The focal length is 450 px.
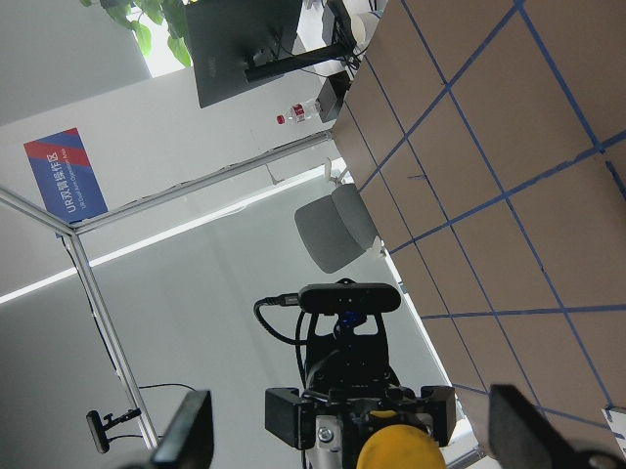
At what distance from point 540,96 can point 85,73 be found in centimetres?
281.9

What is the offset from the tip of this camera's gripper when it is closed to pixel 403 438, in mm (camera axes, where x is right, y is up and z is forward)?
(25, -26, 27)

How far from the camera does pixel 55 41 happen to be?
9.089 feet

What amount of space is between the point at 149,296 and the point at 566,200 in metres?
2.33

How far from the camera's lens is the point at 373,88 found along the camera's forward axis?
1188 millimetres

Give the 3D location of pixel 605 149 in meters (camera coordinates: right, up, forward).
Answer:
(0.401, 0.118, 0.625)

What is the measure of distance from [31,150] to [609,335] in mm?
2930

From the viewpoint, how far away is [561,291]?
826 millimetres

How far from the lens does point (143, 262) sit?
2.61 meters

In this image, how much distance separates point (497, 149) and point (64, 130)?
2.64 meters

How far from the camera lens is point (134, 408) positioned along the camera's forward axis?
4.401 ft

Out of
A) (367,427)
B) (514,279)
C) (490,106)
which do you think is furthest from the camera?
(514,279)

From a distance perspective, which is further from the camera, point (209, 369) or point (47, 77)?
point (47, 77)

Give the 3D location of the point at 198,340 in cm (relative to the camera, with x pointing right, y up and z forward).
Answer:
(-66.3, -60.1, 258.1)

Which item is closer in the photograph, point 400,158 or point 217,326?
point 400,158

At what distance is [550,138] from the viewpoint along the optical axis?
27.93 inches

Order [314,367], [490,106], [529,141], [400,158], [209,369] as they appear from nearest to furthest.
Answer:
[314,367]
[529,141]
[490,106]
[400,158]
[209,369]

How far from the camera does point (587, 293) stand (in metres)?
0.77

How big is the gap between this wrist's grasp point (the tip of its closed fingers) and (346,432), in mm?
93

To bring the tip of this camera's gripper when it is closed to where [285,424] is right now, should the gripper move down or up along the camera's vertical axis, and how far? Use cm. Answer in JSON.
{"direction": "down", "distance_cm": 6.3}

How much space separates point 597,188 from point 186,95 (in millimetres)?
2596

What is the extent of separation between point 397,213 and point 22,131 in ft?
7.91

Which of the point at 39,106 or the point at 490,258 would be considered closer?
the point at 490,258

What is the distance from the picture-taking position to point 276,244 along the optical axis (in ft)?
8.96

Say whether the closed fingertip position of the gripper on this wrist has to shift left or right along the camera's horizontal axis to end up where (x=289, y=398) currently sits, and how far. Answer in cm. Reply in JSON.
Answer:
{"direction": "left", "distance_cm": 2.8}

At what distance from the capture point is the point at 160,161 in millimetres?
2733

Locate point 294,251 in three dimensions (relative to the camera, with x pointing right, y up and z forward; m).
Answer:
(-0.121, -0.102, 2.739)
